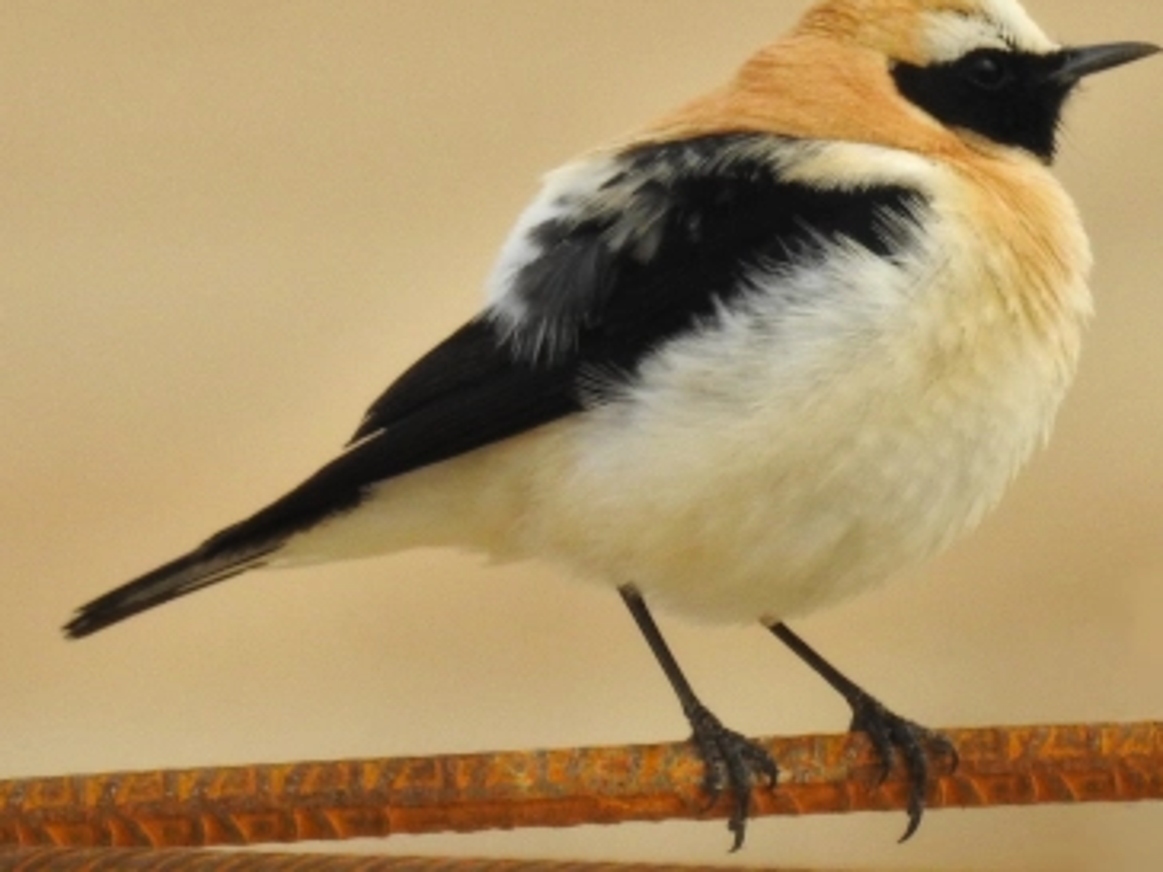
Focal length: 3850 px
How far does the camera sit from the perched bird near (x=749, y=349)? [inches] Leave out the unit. 17.9
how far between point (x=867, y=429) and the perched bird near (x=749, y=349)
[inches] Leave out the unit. 0.8
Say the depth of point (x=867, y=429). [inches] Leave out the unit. 17.5
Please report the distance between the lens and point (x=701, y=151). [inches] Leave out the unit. 18.5
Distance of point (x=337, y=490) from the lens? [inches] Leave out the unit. 18.4
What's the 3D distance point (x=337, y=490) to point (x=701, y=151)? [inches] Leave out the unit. 2.4
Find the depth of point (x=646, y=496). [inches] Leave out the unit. 17.9
